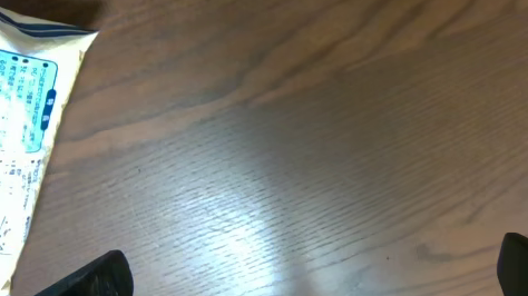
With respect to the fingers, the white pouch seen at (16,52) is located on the left.
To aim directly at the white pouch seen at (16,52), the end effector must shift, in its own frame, up.
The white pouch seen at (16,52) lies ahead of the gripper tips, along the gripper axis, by 4.9 inches.
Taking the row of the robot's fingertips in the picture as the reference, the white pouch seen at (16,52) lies above it.
